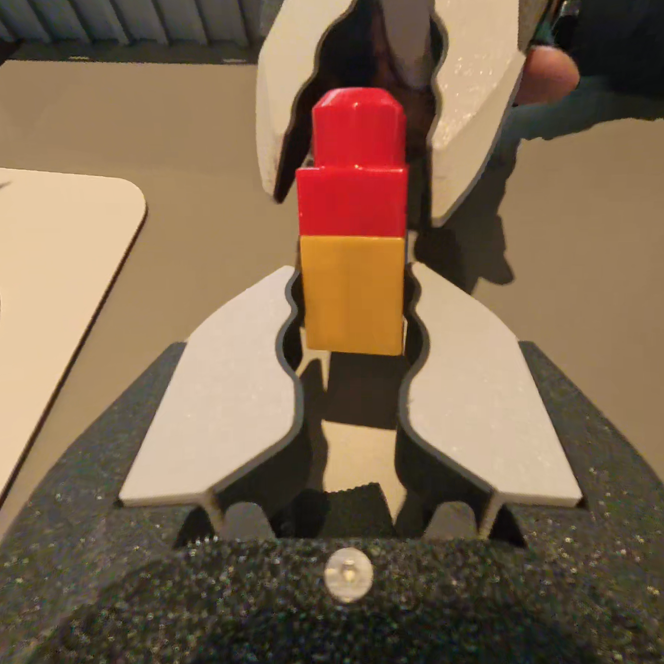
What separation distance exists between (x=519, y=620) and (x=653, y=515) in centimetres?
3.0

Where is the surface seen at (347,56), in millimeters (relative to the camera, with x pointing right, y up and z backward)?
(6, 107, -145)

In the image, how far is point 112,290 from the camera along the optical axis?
0.694ft

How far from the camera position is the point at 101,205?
0.235m

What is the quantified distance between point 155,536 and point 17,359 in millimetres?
182

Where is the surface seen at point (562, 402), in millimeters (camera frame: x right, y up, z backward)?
(45, -13, -76)

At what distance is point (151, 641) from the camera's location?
0.155ft

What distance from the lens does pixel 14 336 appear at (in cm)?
20.0

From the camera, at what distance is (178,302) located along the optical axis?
0.206 meters

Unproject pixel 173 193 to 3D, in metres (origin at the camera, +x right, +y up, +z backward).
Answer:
(-0.094, 0.085, -0.239)

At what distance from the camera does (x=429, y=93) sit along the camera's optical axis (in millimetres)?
176

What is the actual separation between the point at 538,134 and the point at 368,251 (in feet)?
0.670

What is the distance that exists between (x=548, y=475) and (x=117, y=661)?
0.062m

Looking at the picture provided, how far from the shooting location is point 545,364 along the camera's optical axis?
8.5cm

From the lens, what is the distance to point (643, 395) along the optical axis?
168 millimetres

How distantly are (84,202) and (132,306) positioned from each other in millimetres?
82

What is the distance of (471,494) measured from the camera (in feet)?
0.211
